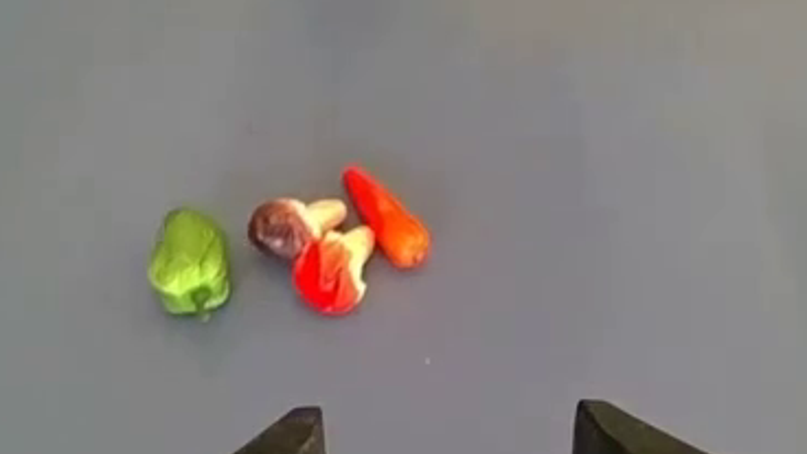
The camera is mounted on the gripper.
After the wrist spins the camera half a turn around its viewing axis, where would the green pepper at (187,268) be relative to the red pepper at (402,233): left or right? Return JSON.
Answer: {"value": "right"}
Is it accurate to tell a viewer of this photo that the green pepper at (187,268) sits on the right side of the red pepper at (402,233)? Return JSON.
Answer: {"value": "no"}
